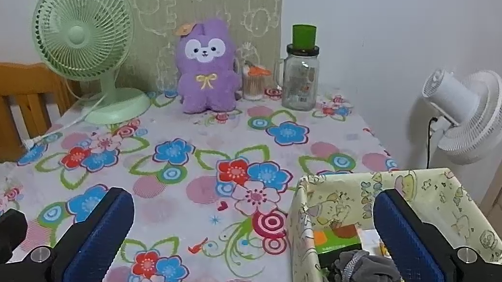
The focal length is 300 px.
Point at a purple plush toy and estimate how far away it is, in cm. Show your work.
Position in the image: (207, 82)
Opposite edges: (177, 67), (233, 64)
Apparent size = sqrt((233 - 177)**2 + (67 - 64)**2) = 56 px
Actual size ~ 12.5 cm
Depth = focal length * actual size / apparent size = 300 * 12.5 / 56 = 67.0 cm
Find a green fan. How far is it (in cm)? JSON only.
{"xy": [81, 19], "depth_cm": 46.1}
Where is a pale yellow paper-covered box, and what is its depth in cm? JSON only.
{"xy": [326, 202], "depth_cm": 30.8}
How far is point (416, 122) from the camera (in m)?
0.880
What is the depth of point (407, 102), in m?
0.845
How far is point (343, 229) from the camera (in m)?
0.279
